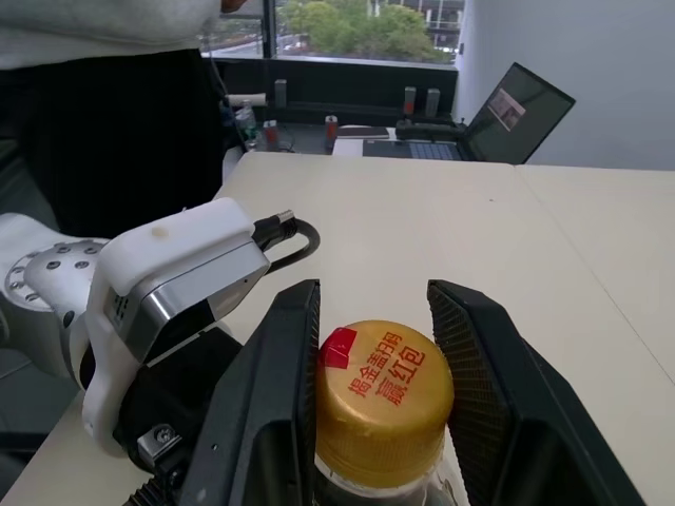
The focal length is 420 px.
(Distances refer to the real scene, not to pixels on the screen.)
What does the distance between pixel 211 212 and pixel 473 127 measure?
94.5 centimetres

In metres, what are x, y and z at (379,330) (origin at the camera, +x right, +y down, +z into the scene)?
(0.010, 0.017, 0.090)

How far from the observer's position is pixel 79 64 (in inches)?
21.85

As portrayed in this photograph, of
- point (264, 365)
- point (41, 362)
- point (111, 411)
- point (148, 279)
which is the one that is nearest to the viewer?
point (264, 365)

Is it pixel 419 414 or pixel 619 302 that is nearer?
pixel 419 414

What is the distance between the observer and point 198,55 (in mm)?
720

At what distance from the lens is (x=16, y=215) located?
0.23 m

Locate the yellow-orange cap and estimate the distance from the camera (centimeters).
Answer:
(383, 389), 7.8 centimeters

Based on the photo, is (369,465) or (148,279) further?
(148,279)

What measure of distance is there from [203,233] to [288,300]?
5.2 centimetres

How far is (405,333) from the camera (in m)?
0.09

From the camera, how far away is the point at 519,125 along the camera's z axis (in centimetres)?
83.3

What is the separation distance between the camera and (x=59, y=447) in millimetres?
239

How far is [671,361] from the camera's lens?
0.970 feet

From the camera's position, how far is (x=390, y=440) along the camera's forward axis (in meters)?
0.07

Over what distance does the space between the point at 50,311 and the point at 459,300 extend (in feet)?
0.59

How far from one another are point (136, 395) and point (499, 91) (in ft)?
3.20

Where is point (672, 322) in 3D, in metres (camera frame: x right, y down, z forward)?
(0.272, 0.057, 0.329)
